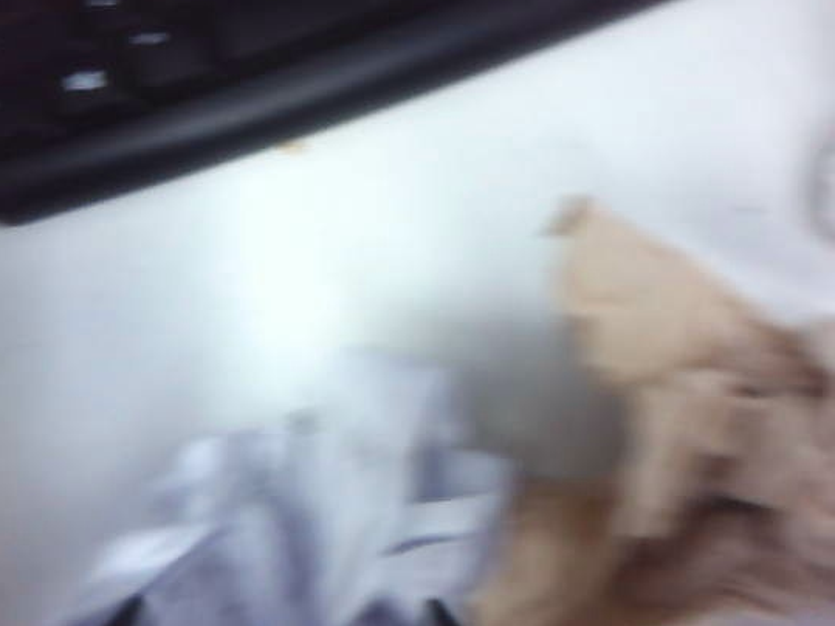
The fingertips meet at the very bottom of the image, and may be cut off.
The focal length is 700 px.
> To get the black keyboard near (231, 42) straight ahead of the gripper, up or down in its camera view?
Go up.
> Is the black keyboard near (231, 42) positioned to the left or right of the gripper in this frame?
It's left for the black keyboard near (231, 42).
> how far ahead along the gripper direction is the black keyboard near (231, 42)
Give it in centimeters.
Roughly 12.6 cm ahead of the tips.
